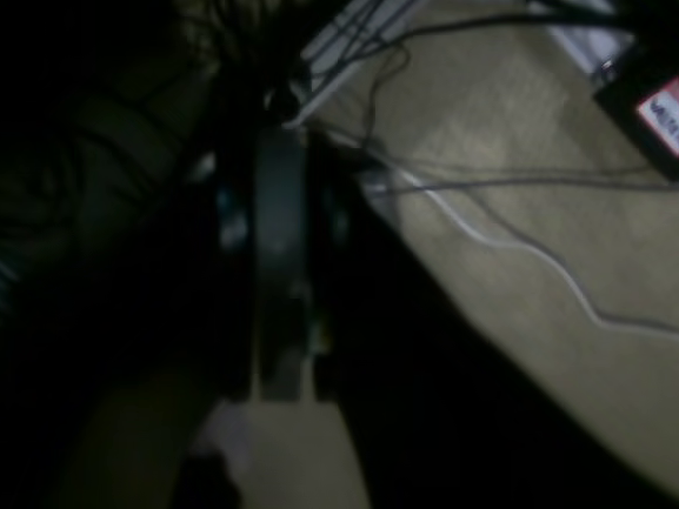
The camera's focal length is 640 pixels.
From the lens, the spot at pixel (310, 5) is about 66.8 cm away.
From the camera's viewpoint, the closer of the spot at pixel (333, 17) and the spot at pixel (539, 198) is the spot at pixel (333, 17).
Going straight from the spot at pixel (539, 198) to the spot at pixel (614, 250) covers 12.0 cm.
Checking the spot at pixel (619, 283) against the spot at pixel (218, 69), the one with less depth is the spot at pixel (218, 69).
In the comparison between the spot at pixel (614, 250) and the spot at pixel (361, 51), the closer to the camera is the spot at pixel (361, 51).
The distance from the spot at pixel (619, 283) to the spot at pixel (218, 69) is 57.0 cm.
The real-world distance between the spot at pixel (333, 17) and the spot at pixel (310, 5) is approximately 2.8 cm.
